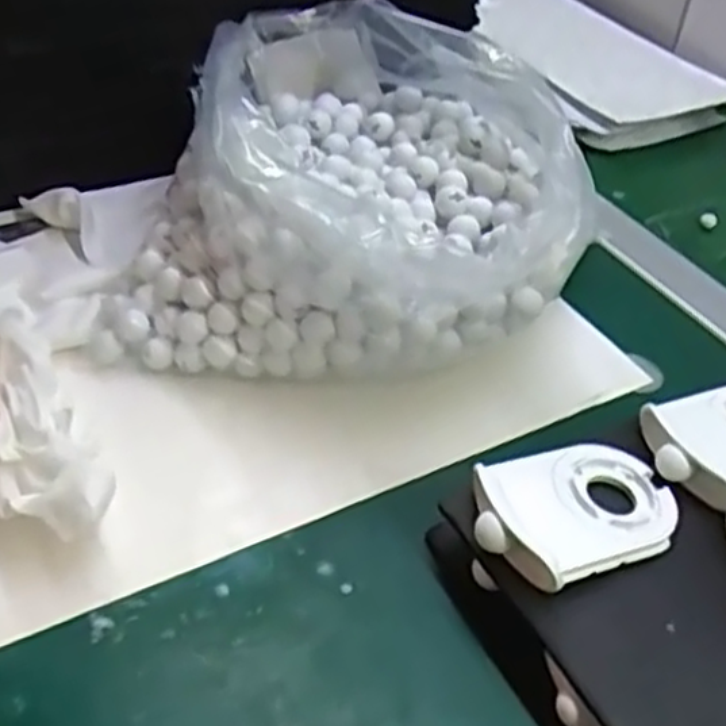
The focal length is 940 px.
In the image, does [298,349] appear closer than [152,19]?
Yes

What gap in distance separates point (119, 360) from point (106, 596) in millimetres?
131

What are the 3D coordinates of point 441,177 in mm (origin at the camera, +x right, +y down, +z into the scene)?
(40, -96, 480)

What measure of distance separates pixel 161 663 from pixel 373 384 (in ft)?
0.547

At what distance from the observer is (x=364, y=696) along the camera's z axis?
0.348 metres

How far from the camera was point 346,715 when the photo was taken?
343 millimetres

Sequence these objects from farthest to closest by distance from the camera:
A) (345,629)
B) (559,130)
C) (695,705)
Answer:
(559,130)
(345,629)
(695,705)

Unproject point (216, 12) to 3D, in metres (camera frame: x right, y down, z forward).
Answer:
(-0.085, -0.204, 0.537)

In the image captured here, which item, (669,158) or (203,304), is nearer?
(203,304)

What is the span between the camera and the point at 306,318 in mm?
435

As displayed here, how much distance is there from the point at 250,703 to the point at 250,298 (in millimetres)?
176

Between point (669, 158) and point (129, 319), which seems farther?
point (669, 158)

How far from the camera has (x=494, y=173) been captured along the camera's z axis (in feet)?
1.603

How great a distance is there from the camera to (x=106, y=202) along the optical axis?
55.6cm

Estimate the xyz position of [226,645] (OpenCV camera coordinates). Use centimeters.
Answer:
(-5.2, 10.7, 36.3)

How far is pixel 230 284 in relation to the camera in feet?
1.439

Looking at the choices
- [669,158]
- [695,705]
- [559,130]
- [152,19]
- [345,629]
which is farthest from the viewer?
[669,158]

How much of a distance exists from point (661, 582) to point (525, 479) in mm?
64

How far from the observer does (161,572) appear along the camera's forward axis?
1.247 ft

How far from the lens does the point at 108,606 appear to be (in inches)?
14.47

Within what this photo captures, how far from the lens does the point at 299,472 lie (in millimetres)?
423

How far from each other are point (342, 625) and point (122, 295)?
0.195m

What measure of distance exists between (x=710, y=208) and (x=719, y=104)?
0.467 ft
